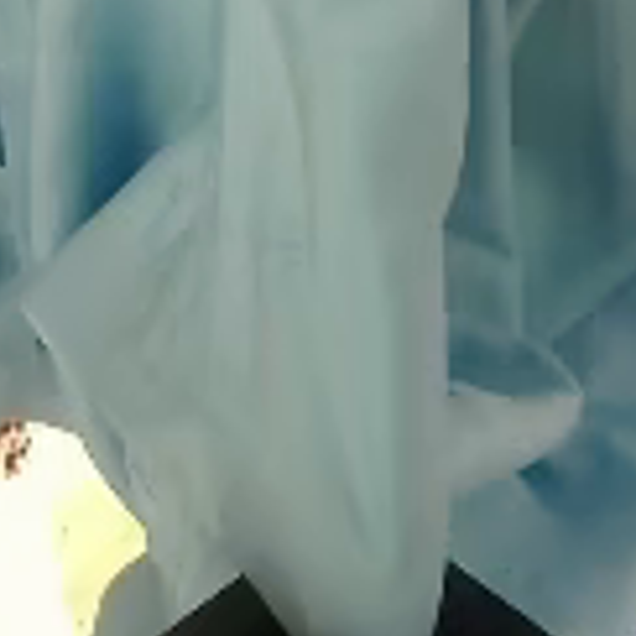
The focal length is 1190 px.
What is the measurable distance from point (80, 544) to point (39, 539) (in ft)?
0.048

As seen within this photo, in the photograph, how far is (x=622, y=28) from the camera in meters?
0.373

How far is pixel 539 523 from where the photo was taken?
0.381 m

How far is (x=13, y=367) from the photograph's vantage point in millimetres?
373

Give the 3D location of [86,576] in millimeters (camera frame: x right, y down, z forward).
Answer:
(-80, 89, 406)

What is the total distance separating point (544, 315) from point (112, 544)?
164 millimetres

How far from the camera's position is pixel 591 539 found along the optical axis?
38.6 cm

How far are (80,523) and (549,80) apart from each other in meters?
0.210

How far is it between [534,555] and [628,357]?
0.231 feet

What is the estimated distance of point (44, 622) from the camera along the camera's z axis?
1.347 feet

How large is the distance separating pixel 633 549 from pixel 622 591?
0.014 meters

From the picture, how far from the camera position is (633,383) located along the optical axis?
0.389m

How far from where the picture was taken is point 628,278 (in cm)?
38.3

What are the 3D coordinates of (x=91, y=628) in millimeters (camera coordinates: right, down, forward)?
(-79, 108, 410)

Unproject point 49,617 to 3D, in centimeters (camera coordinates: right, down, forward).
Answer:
(-9.4, 10.5, 41.0)

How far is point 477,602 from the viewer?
5.49 inches

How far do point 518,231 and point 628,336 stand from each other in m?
0.051

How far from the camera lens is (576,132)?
1.237 ft
